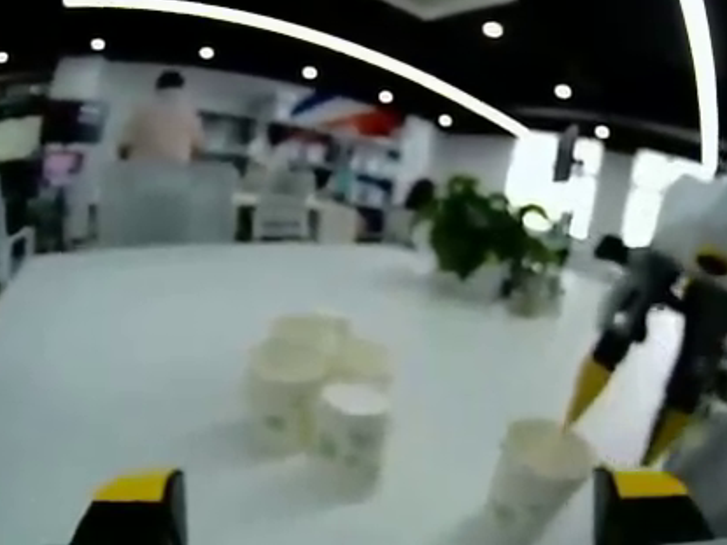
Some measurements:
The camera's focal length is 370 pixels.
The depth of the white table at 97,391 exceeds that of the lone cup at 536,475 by 5 inches.
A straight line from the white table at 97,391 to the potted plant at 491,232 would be 32 inches long.
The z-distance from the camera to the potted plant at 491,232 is 33 inches.
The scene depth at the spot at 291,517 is 9 inches.
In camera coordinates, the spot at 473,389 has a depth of 18 inches.
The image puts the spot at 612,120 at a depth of 144 inches.
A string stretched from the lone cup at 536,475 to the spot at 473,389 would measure 11 inches.
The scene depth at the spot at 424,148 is 257 inches.
